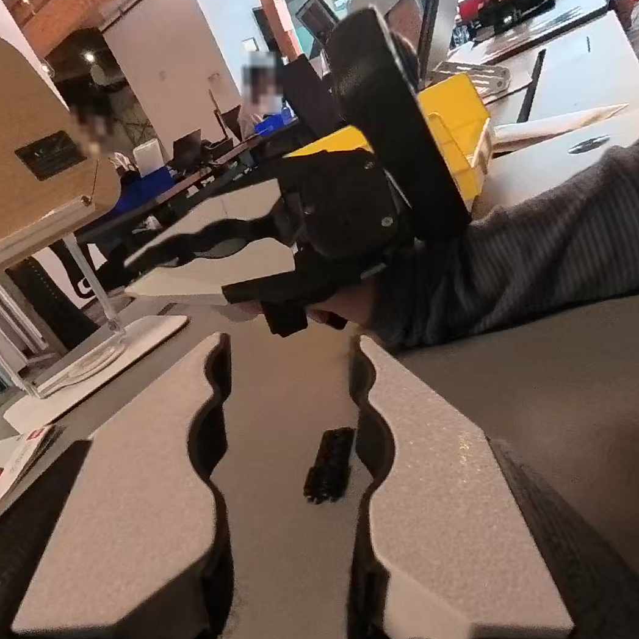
- What is the depth value of the desk at pixel <631, 439>?
A: 49 mm
B: 97 mm
C: 192 mm
D: 381 mm
- C
- Which has the larger distance to the camera, the spot at <392, 107> or the spot at <444, 472>?
A: the spot at <444, 472>
B: the spot at <392, 107>
- B
- How much is the distance from the desk at pixel <631, 439> to the spot at <29, 262>?
A: 5258 mm
B: 2966 mm
- B
